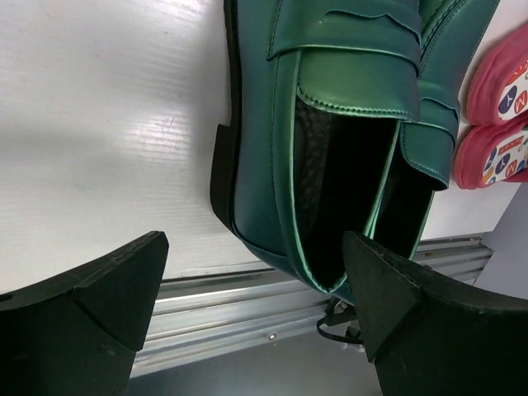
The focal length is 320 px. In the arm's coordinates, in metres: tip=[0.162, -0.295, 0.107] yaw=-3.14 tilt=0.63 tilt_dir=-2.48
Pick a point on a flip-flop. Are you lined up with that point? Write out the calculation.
Flip-flop: pixel (497, 95)
Going straight down, the gripper lands at: (186, 164)
Offset right in the picture ≈ 0.301 m
Offset up in the picture ≈ 0.023 m
Picture right, in the arm's axes = (cos(yaw), sin(yaw)) = (cos(-3.14), sin(-3.14)) = (-1.000, -0.002)
Picture up, in the arm's axes = (-sin(yaw), cos(yaw)) = (0.002, -1.000)
Move = offset right × picture right + offset up × picture up = 0.301 × (-1.000, -0.002) + 0.023 × (0.002, -1.000) = (-0.301, -0.024) m
Goal = tip + move = (0.162, -0.295) + (-0.301, -0.024) = (-0.139, -0.319) m
Distance to move = √((-0.301)² + (-0.024)²) = 0.302 m
Lined up (within 0.02 m)? 0.302 ≥ 0.02, so no
